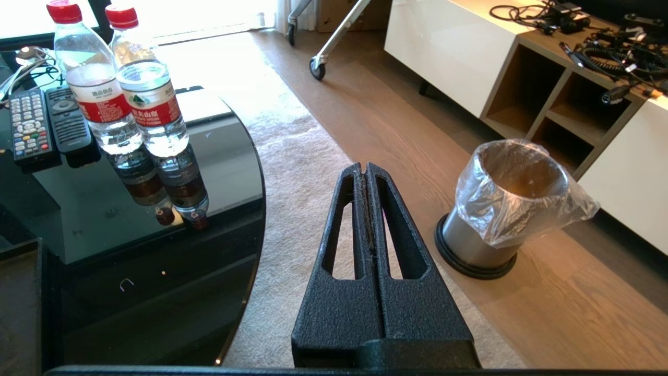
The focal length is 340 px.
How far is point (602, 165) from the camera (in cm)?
91.2
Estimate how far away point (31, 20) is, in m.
1.520
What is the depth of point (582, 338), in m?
0.820
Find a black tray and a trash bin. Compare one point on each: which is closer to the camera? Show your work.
Black tray: pixel (21, 313), depth ≈ 34.2 cm
Trash bin: pixel (509, 209), depth ≈ 68.9 cm
Comparison: 34.2 < 68.9
Answer: black tray
